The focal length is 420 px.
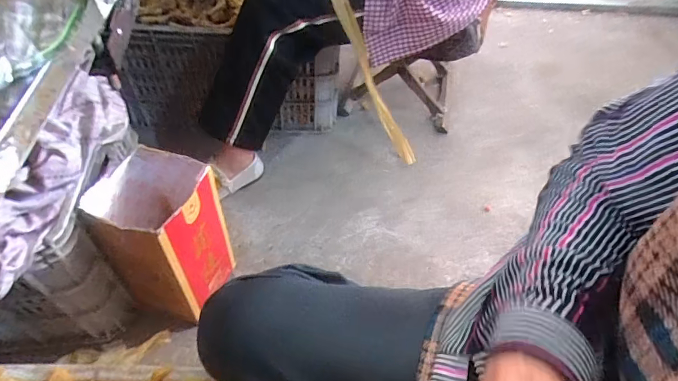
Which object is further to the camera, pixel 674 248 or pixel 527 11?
pixel 527 11

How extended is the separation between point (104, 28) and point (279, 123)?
2.197 feet

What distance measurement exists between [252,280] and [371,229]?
0.534m

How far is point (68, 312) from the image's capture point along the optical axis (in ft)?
2.065

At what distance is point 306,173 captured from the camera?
1002 millimetres

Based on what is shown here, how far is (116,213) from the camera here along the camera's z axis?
0.623 metres

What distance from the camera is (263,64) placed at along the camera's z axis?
70.4cm

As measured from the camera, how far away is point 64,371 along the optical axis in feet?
1.326

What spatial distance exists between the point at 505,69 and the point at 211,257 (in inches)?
37.26

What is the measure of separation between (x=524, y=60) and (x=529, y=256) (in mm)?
1099

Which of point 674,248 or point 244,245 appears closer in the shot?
point 674,248

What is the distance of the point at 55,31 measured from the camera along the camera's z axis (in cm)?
29.5

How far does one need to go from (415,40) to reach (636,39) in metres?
0.884

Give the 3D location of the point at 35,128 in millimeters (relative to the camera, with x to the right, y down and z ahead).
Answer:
(-199, -41, 276)

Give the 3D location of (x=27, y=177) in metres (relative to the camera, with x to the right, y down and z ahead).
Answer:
(-0.346, -0.015, 0.468)

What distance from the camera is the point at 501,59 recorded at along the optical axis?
117.5 centimetres

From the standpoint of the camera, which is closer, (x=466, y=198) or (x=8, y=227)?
(x=8, y=227)

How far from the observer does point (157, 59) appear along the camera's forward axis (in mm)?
888

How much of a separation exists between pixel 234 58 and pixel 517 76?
78.4 centimetres

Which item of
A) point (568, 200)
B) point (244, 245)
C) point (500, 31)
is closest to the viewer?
point (568, 200)

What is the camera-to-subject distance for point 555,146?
106.3cm

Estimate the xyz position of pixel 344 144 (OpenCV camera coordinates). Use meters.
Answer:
(0.015, -0.116, 1.062)

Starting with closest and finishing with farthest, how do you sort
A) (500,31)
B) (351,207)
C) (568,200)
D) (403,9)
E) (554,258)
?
(554,258) → (568,200) → (403,9) → (351,207) → (500,31)
